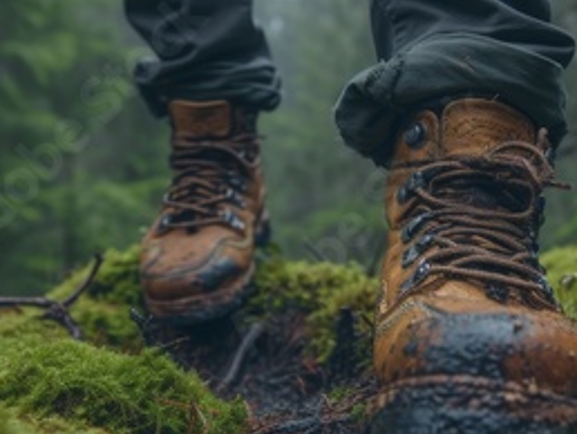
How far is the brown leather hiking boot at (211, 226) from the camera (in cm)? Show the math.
Edges: (230, 101), (189, 325)
Real size ≈ 22.3 cm
Size in the image = √((230 - 189)² + (325 - 101)²) = 228 px
Focal length ≈ 710 px
Depth = focal length × real size / size in the image = 710 × 22.3 / 228 = 69.4 cm
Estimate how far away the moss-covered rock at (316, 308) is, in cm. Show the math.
Edges: (247, 306), (375, 306)
Real size ≈ 13.1 cm
Size in the image = 375 - 247 = 128 px
Depth = focal length × real size / size in the image = 710 × 13.1 / 128 = 72.7 cm
